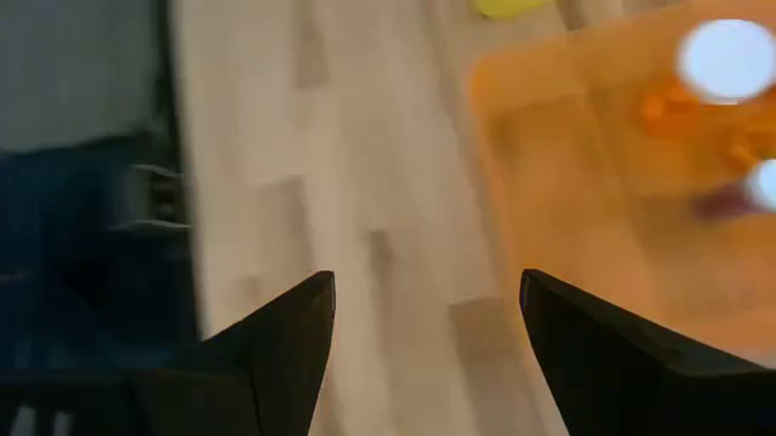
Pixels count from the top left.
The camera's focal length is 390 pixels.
Query: Could you work out how far sideways the hand needs to shift to line up with the orange bin at (582, 158)?
Result: Roughly 0.116 meters right.
